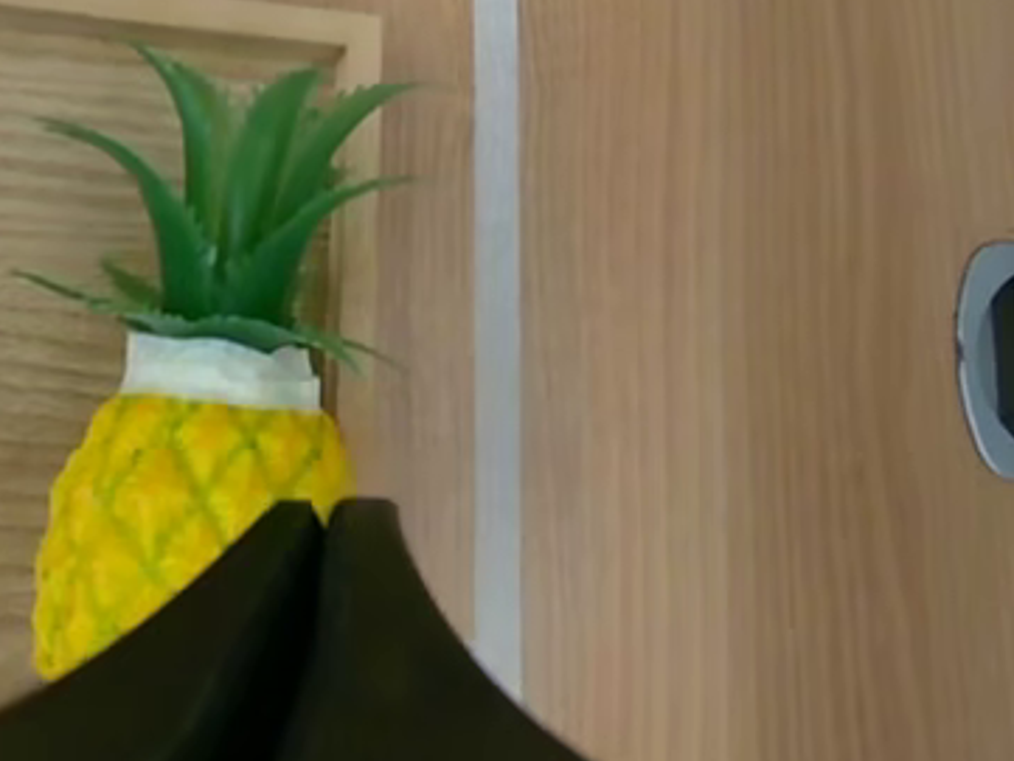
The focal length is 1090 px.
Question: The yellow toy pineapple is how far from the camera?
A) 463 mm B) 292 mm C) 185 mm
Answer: C)

